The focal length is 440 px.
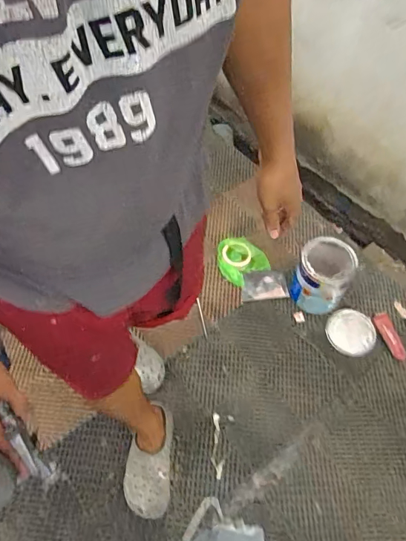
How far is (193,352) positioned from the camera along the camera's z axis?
140.1 centimetres

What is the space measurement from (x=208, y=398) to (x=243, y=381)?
118 mm

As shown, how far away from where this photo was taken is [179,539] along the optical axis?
1.115 meters

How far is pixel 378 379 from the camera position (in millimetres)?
1373

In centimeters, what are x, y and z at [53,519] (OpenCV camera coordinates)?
(-38.4, 64.3, 112.7)

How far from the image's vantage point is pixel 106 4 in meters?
0.247

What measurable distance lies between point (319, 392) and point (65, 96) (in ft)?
4.114

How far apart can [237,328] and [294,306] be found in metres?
0.205

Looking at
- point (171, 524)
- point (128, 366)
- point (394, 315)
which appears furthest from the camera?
point (394, 315)

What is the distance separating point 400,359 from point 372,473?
357mm

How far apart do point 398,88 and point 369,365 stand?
2.730 feet

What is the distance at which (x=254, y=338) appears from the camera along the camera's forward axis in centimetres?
142.4

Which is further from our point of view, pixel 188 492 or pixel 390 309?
pixel 390 309

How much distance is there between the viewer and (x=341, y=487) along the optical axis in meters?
1.216

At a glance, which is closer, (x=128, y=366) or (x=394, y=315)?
(x=128, y=366)

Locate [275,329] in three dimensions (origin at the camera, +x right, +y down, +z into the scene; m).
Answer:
(0.236, 0.193, 1.440)

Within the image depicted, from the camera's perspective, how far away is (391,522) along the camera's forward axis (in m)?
1.169

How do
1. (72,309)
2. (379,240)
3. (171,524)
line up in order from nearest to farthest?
1. (72,309)
2. (171,524)
3. (379,240)

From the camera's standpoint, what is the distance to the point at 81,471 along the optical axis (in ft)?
3.906

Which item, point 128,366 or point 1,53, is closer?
point 1,53

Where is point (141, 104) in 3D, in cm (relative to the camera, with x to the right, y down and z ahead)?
(-4.3, -11.7, 31.3)

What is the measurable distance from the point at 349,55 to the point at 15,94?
1.359m

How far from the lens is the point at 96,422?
125.6cm
